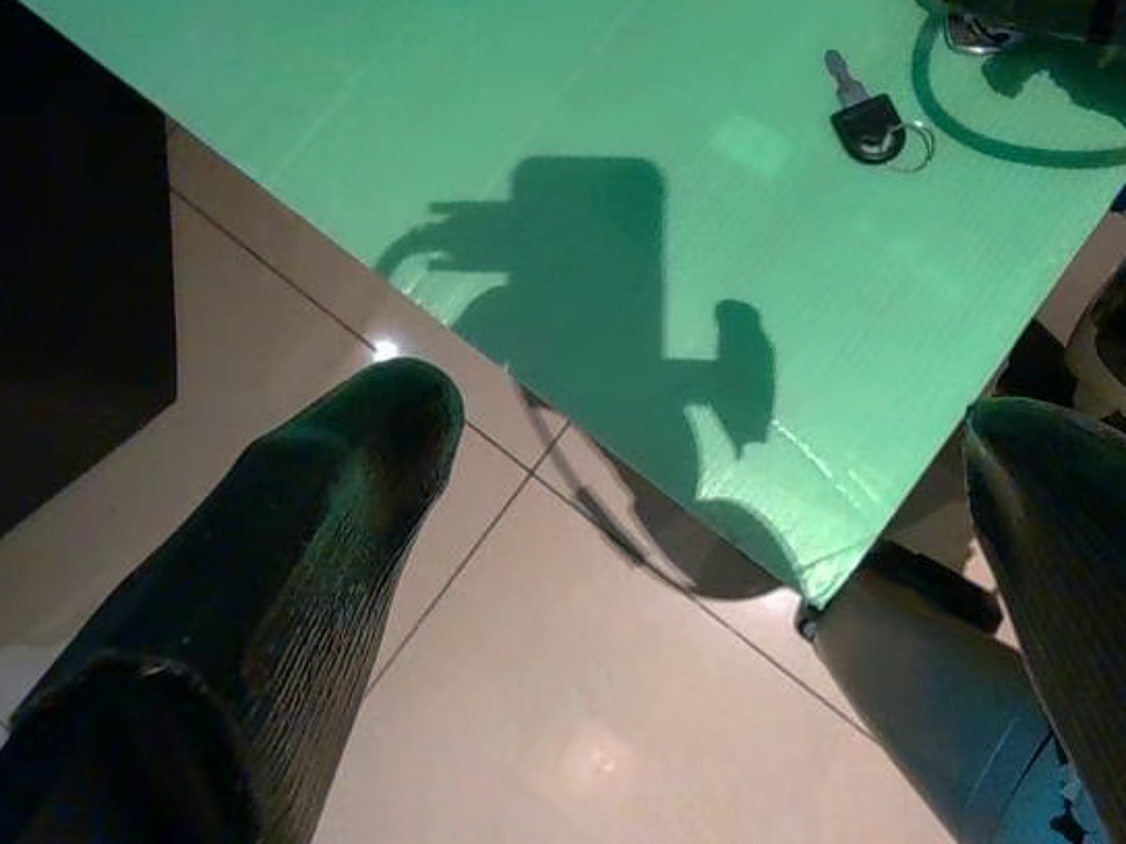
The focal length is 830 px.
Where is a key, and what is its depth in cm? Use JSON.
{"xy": [868, 125], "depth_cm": 25.7}
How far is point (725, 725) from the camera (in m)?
0.75
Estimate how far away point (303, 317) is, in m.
0.83
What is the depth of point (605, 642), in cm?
77.1
